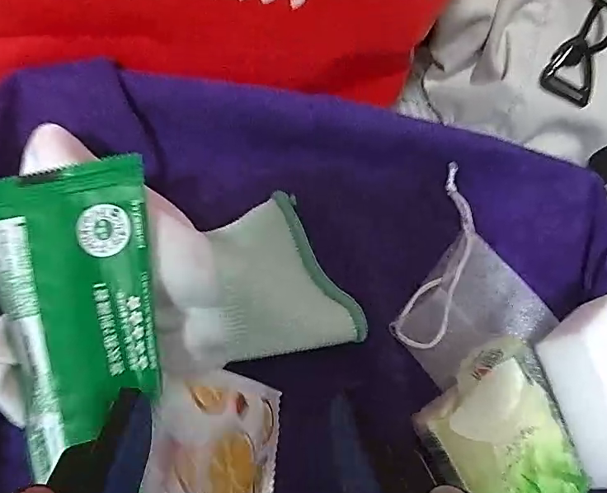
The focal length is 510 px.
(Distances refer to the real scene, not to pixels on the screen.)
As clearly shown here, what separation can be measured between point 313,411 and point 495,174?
0.540ft

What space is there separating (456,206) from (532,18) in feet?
0.39

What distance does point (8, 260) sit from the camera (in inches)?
5.31

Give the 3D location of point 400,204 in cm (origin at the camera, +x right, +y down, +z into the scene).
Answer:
(4.8, -2.1, 24.7)

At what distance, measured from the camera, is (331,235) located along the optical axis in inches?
8.92

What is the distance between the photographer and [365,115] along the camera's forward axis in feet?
0.76

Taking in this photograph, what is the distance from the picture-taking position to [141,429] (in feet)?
0.34

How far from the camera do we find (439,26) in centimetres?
26.2

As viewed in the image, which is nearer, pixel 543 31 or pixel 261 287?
pixel 261 287

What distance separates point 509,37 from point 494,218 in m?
0.10

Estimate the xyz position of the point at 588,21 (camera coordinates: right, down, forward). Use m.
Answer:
(0.162, -0.126, 0.231)

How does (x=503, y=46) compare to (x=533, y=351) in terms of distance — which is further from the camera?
(x=503, y=46)

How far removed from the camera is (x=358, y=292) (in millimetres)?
217

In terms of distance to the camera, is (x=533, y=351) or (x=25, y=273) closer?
(x=25, y=273)

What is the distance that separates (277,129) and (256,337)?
0.10 meters

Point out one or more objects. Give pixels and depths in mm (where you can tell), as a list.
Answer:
- mesh pouch (464,295)
- white-and-green glove (275,279): 191 mm
- purple towel (332,163): 240 mm
- green sachet (72,303): 141 mm
- green tissue pack (505,435): 179 mm
- fruit-print wipe packet (217,476): 142 mm

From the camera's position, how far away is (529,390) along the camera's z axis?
191 millimetres

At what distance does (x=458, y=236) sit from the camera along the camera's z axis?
24.4cm
